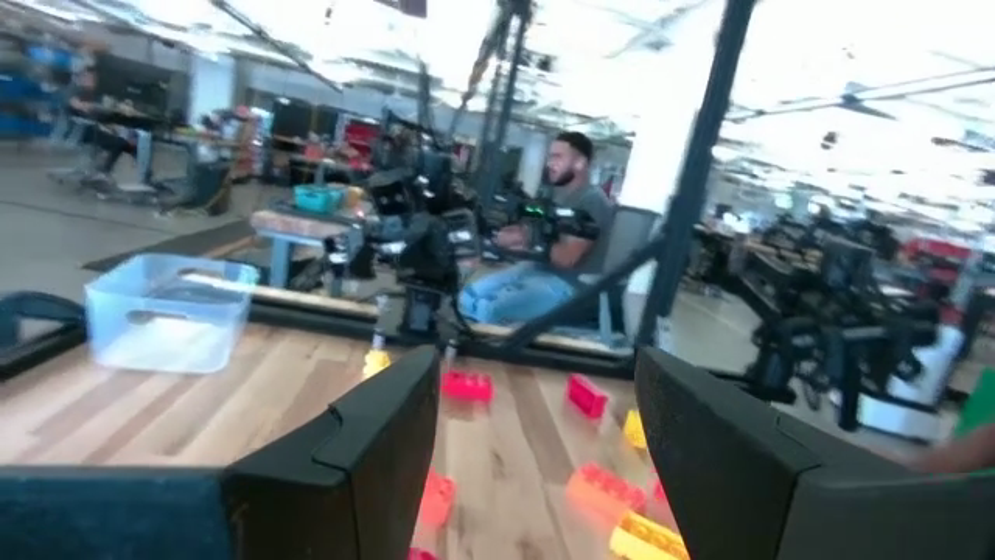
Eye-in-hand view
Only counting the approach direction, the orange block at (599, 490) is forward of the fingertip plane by 27.0 centimeters.
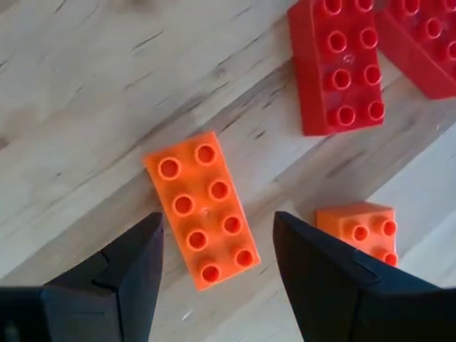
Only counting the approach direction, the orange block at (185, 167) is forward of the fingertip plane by 2.5 centimeters.
